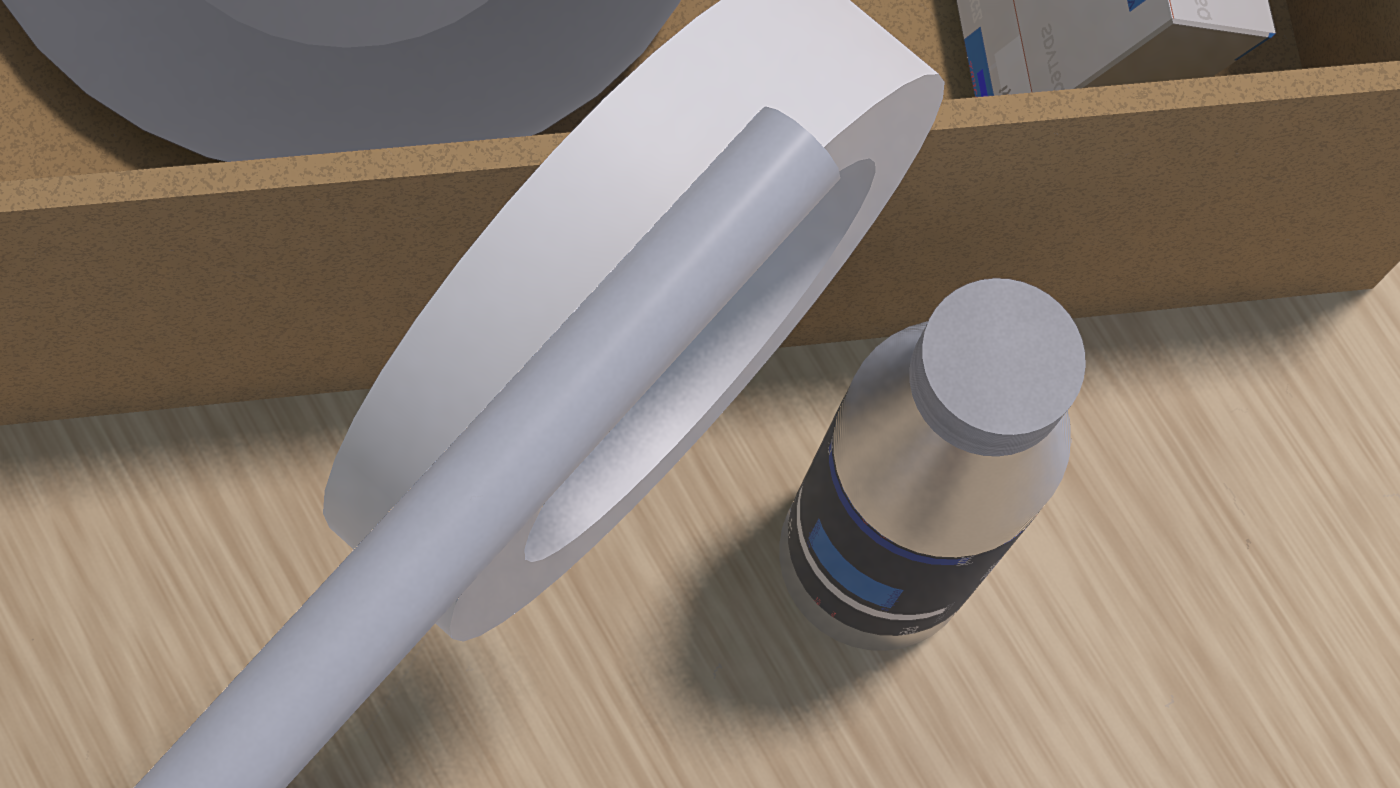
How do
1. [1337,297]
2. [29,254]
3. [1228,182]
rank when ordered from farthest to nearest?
[1337,297]
[1228,182]
[29,254]

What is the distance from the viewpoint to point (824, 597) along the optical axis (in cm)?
56.0

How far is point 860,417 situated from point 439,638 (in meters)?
0.131

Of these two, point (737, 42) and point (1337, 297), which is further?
point (1337, 297)

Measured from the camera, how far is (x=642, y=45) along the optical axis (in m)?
0.603

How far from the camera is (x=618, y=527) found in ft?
1.915

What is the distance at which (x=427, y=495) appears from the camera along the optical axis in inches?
11.55

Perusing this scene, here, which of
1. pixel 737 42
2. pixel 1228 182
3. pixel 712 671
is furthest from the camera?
pixel 712 671

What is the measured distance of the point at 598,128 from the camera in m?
0.319

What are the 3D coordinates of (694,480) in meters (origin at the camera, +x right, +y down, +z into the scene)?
(-0.001, 0.020, 0.589)

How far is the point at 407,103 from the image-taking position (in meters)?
0.596

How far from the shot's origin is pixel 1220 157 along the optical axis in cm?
52.6

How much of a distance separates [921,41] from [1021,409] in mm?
195

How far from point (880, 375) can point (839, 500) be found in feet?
0.117

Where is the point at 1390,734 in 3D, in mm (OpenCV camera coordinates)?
(159, 79, 587)

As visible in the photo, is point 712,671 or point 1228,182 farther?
point 712,671

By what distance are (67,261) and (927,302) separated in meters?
0.199

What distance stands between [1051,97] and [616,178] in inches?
7.81

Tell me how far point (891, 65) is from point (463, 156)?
0.506 ft

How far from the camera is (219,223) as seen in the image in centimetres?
48.5

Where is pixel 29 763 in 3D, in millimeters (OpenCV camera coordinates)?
(-146, 80, 553)

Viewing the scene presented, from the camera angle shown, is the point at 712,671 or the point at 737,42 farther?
the point at 712,671

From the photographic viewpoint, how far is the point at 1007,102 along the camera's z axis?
0.495 m
